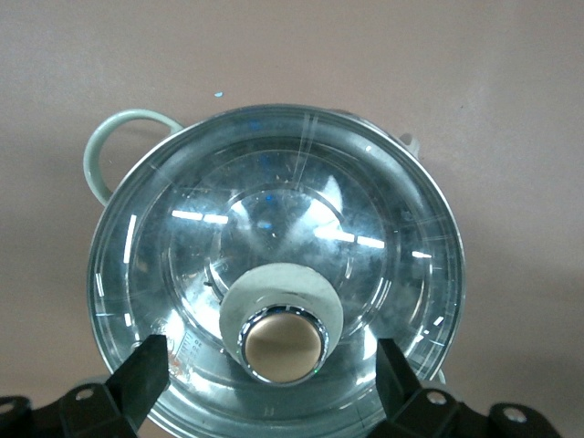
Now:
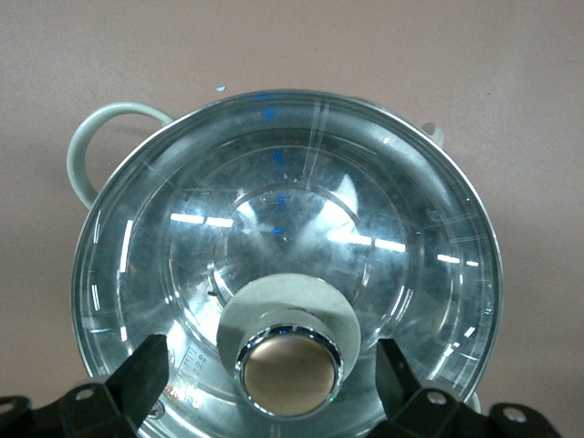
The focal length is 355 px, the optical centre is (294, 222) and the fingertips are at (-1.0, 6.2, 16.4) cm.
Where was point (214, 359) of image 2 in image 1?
[209, 345]
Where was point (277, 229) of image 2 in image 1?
[269, 225]
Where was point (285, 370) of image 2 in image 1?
[279, 343]
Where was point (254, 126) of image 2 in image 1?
[251, 134]
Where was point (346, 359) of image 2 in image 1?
[331, 336]
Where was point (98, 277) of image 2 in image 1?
[108, 267]
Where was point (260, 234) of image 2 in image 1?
[252, 230]
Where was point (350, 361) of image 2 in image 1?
[334, 339]
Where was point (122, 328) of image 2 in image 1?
[126, 314]
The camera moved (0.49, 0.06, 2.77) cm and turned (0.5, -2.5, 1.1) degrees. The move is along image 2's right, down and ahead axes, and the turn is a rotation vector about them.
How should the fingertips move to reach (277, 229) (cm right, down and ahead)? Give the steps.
In image 1: (269, 225)
Lens distortion: small
With the camera's turn undone = (269, 225) rotated by (-0.5, 2.5, -1.1) degrees = (285, 228)
Disparity in x = 285 − 277 = 8 px, too small to triangulate
Estimated depth ≈ 28.0 cm
Right of the camera = (x − centre x) × depth ÷ focal length = (277 − 294) × 28.0 ÷ 355 = -1.3 cm
Down from the camera = (y − centre y) × depth ÷ focal length = (229 − 222) × 28.0 ÷ 355 = 0.6 cm
Offset = (right, down, depth) − fingertips = (-1.3, 0.6, 28.0) − (-1.0, 6.2, 16.4) = (-0.3, -5.6, 11.6) cm
Between the fingers? no
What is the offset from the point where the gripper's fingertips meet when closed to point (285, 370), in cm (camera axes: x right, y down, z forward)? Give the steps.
In image 1: (279, 343)
Lens distortion: small
With the camera's turn undone = (279, 343) rotated by (-0.5, 2.5, -1.1) degrees = (297, 346)
Disparity in y = 346 − 370 = -24 px
Pixels from centre = 346 − 222 = 124 px
Depth = (focal length × move down − pixels from centre × move ahead) ÷ disparity = (355 × 0.06 − 124 × 2.77) ÷ (-24) = (21.3 − 343.48) ÷ (-24) = -322.18 ÷ (-24) = 13.4 cm
Right of the camera = (x − centre x) × depth ÷ focal length = (285 − 294) × 13.4 ÷ 355 = -0.3 cm
Down from the camera = (y − centre y) × depth ÷ focal length = (370 − 222) × 13.4 ÷ 355 = 5.6 cm
Offset = (right, down, depth) − fingertips = (-0.3, 5.6, 13.4) − (-1.0, 6.2, 16.4) = (0.7, -0.6, -3.0) cm
Between the fingers? maybe
